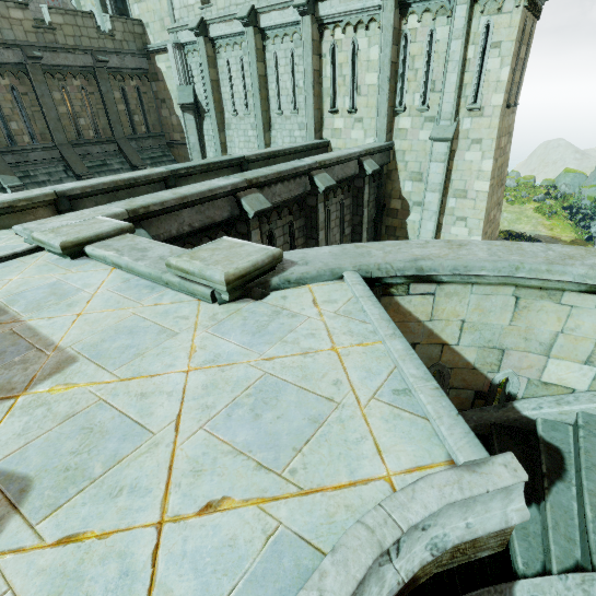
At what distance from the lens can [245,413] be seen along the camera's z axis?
2.39m

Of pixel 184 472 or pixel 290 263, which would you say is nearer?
pixel 184 472

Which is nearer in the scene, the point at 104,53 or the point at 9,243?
the point at 9,243

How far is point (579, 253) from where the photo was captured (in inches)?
163

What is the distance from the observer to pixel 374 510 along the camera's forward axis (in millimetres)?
1688

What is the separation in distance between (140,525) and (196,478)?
0.34 m

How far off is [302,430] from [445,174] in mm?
14373

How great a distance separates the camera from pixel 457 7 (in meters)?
12.1

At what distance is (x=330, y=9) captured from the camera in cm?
1464

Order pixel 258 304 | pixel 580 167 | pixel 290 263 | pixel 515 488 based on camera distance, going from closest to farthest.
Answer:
pixel 515 488, pixel 258 304, pixel 290 263, pixel 580 167

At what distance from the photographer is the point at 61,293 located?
4.26m

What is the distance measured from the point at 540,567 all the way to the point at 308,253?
4131 mm

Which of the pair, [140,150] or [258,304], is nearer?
[258,304]

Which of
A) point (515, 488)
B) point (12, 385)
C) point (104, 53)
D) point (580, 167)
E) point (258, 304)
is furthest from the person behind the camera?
point (580, 167)

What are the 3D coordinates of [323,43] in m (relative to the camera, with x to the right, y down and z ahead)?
(1.12, -10.86, 15.58)

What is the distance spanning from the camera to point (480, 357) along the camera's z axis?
480cm

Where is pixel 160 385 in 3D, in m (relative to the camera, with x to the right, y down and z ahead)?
(-1.06, 0.68, 2.71)

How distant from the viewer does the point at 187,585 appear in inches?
59.7

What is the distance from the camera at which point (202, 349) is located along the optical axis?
3.10 meters

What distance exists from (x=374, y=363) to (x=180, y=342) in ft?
5.70

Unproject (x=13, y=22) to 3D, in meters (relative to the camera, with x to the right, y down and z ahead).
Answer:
(-12.67, -12.26, 16.89)

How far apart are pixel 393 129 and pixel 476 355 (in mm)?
13152

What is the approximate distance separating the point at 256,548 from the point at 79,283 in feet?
13.3
